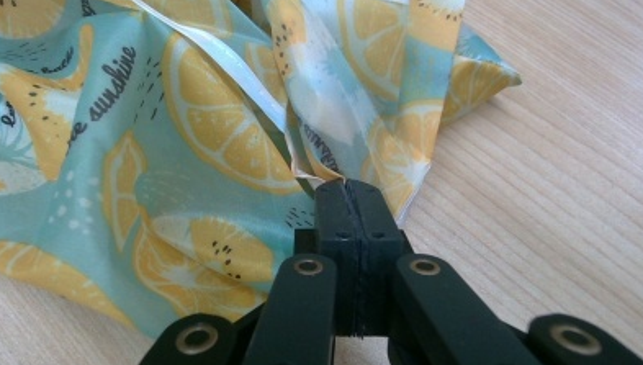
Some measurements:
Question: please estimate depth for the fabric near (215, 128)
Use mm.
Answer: It's roughly 109 millimeters from the lens.

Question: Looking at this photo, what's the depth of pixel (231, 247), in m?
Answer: It's about 0.101 meters away.

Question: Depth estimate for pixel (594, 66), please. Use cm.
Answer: Its depth is about 16.5 centimeters.

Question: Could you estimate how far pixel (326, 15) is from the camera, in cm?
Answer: 11.6 centimeters, roughly.

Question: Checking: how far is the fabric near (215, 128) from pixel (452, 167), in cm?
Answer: Looks like 9.1 centimeters.

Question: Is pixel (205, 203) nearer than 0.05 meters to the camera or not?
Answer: No

